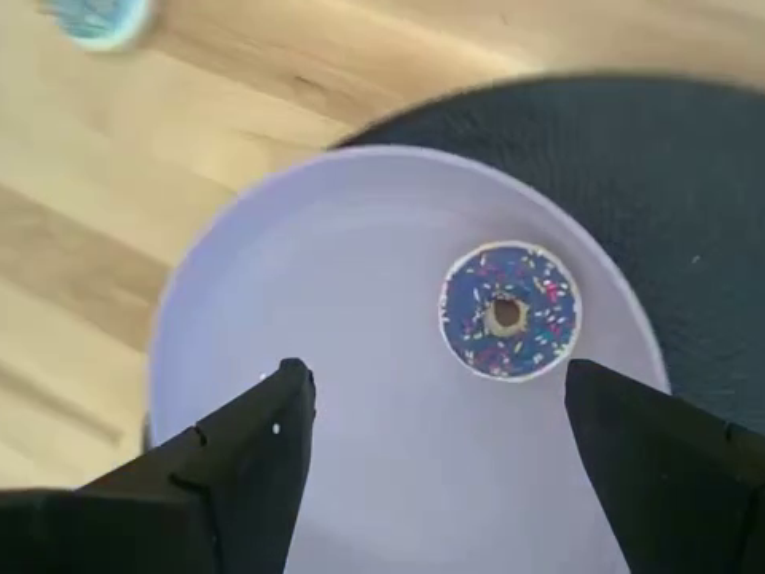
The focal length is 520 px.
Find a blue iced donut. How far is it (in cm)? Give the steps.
Position in the image: (509, 295)
Edges: (446, 342), (571, 279)
Size in the image = √((571 − 446)² + (342 − 279)²) = 140 px
Real size ≈ 4.7 cm
Distance = focal length × real size ÷ size in the image = 520 × 4.7 ÷ 140 = 17.5 cm
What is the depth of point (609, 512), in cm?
8.9
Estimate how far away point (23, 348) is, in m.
0.262
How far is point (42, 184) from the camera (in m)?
0.246
